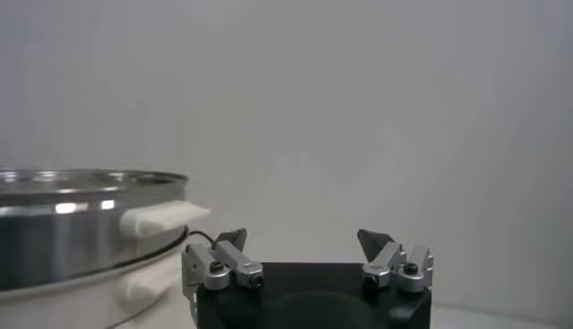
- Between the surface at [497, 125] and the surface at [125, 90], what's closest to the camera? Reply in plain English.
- The surface at [497, 125].
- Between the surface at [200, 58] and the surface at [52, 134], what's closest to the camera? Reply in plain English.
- The surface at [200, 58].
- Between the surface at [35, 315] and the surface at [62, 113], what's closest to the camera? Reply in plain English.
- The surface at [35, 315].
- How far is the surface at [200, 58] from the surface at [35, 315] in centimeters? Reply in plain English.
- Roughly 54.6 cm in a straight line.
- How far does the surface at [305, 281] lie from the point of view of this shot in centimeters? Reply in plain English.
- 14.9 cm or so.
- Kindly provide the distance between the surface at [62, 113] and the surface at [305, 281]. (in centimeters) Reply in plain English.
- Just about 89.4 cm.
